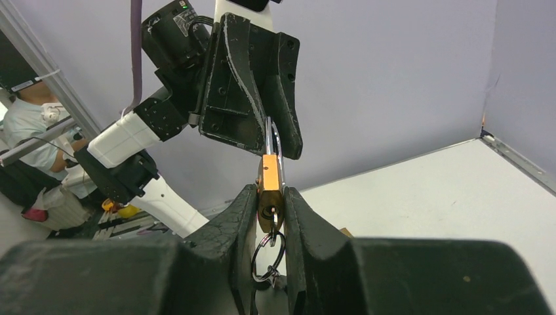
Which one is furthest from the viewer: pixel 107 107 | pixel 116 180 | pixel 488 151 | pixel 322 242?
pixel 488 151

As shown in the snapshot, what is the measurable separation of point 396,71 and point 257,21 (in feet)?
1.957

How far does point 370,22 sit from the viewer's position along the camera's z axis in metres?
0.663

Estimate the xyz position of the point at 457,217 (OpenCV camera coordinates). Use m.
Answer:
(0.422, 0.141, 0.656)

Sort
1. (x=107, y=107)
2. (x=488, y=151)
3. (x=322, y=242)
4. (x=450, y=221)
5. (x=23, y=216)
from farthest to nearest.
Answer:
(x=23, y=216) > (x=488, y=151) > (x=107, y=107) > (x=450, y=221) > (x=322, y=242)

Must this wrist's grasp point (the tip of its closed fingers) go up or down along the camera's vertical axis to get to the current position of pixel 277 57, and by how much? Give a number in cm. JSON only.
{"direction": "up", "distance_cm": 10.2}

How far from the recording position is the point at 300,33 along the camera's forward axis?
0.661 m

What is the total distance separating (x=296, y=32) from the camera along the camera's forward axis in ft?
2.162

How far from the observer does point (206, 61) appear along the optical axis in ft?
0.819

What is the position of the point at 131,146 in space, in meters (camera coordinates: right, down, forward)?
(-0.221, -0.017, 0.434)

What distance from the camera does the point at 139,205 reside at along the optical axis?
537mm

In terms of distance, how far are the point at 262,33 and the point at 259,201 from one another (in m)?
0.167

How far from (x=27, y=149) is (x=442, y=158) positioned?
1.202 m

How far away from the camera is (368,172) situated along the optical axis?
2.824 ft

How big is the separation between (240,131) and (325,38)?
54.1 cm

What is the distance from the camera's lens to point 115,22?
0.599 meters

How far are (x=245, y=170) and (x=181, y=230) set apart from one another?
33.8 cm

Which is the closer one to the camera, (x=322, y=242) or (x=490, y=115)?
(x=322, y=242)

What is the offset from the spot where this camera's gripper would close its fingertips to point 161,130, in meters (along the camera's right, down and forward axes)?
(-0.146, -0.052, 0.220)

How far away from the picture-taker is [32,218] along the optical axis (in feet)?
7.166

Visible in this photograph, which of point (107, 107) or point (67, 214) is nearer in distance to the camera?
point (107, 107)

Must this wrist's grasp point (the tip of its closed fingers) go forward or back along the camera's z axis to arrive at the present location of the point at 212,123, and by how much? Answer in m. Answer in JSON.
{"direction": "forward", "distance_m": 0.085}

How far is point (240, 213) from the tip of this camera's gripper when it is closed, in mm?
48

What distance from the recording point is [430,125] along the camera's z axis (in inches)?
33.25

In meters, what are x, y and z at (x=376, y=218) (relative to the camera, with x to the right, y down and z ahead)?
(0.254, 0.156, 0.720)

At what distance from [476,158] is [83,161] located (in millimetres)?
930

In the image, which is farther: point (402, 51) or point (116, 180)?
point (402, 51)
